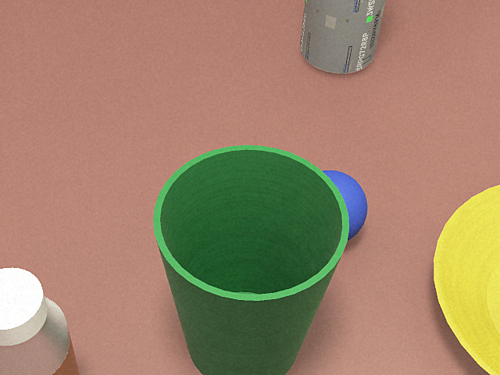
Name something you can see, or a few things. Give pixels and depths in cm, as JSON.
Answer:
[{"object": "cup", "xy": [251, 248], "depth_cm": 43.6}]

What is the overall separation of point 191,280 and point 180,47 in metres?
0.286

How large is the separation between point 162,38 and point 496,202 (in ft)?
0.855

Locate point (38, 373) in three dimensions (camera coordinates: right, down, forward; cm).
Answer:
(-9.0, 7.9, 35.8)

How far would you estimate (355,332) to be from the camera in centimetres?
45.1

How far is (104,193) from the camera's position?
0.505m

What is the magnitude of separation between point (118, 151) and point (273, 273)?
0.473ft

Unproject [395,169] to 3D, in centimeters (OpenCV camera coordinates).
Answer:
(9.1, -1.1, 52.7)

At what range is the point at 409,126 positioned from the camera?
1.811ft

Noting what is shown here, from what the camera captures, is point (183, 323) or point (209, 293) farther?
point (183, 323)

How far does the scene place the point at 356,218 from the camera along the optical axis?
1.516ft

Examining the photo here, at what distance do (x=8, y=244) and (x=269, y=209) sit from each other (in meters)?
0.163

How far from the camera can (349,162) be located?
0.529 meters

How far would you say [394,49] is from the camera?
1.970 ft

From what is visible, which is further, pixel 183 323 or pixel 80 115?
pixel 80 115

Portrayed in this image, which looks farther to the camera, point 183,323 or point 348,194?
point 348,194

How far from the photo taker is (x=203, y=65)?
58.2 cm

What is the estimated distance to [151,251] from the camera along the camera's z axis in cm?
47.9
